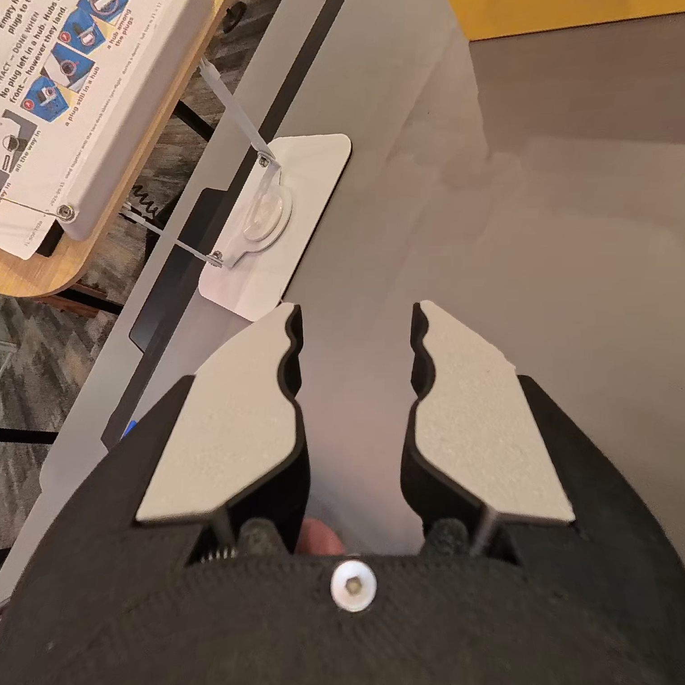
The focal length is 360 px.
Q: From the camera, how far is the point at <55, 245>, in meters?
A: 0.281
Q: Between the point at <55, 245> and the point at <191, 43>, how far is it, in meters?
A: 0.187
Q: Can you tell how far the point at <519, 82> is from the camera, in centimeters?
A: 28.2
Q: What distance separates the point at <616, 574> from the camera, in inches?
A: 2.1
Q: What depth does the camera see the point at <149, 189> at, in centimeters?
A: 269.4
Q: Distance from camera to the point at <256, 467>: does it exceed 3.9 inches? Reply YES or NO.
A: NO
